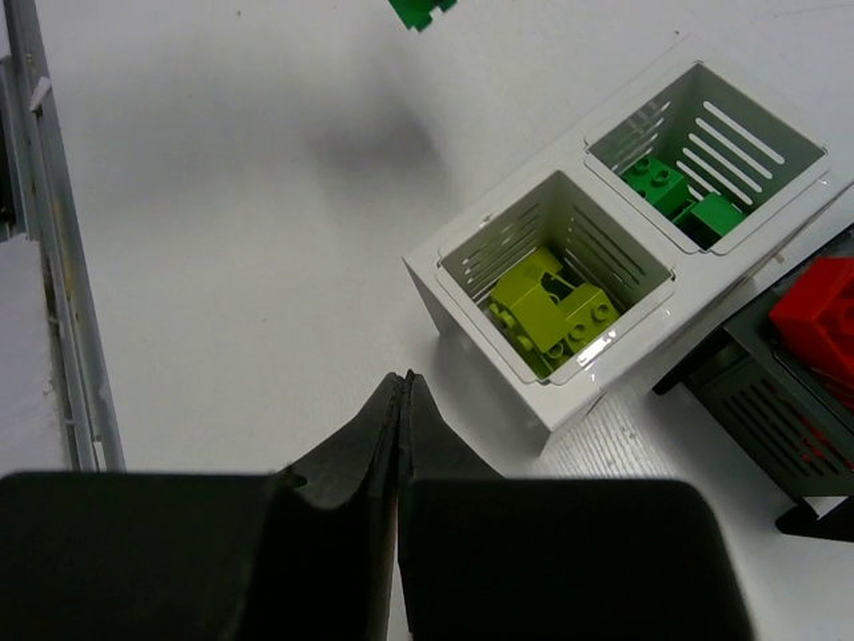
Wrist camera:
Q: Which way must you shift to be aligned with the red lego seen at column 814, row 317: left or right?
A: right
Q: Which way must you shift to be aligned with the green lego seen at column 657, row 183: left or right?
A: right
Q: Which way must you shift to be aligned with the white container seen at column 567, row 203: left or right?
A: right
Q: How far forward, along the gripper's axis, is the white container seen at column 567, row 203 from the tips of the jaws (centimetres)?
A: 13.7
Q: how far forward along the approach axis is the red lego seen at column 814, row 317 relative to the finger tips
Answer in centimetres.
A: 3.9
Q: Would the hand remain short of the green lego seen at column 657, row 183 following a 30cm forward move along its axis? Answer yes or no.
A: No
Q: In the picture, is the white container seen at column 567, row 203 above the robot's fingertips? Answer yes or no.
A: Yes
